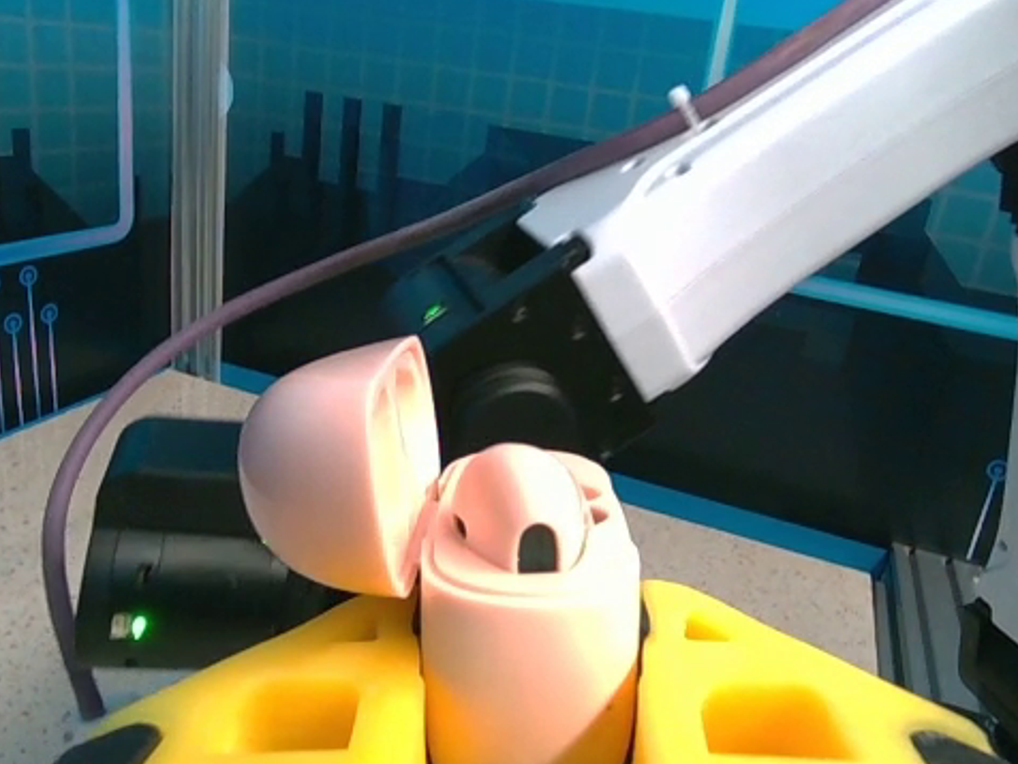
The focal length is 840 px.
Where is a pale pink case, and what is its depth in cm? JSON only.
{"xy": [527, 653], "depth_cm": 6.9}
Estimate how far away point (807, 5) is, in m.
0.64
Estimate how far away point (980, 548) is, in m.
0.69
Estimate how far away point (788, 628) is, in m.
0.58
